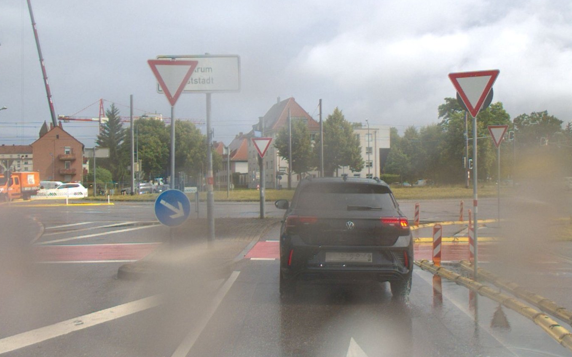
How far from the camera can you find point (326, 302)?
27.3 ft

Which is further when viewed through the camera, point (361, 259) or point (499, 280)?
point (499, 280)

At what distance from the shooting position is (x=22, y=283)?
11121 millimetres

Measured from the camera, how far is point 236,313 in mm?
7926

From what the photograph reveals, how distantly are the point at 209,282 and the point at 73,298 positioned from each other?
196 cm

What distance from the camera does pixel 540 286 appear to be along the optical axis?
9.71 metres

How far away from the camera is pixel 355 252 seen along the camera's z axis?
8307mm

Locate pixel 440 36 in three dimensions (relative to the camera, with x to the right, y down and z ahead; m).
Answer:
(2.54, -2.23, 11.11)

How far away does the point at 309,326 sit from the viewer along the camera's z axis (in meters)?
8.27

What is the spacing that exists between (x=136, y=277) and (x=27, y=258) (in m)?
5.37

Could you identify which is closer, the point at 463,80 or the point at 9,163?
the point at 463,80

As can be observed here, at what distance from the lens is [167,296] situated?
894 cm

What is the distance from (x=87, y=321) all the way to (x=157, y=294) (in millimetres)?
1620

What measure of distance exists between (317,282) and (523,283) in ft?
11.6

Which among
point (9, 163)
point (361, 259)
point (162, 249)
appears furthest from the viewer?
point (9, 163)

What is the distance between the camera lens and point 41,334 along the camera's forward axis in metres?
7.00

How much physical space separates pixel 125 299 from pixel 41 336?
1.95m

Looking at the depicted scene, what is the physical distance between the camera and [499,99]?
37.1ft

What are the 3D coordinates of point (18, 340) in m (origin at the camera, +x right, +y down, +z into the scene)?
(-2.64, 1.53, 6.84)

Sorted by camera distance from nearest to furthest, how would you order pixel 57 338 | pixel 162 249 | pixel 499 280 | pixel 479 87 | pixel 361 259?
pixel 57 338 → pixel 361 259 → pixel 499 280 → pixel 479 87 → pixel 162 249

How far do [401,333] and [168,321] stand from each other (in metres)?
2.84

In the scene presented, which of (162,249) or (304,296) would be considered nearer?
(304,296)

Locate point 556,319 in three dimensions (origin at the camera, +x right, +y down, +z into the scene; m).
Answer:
(2.88, 1.43, 7.16)
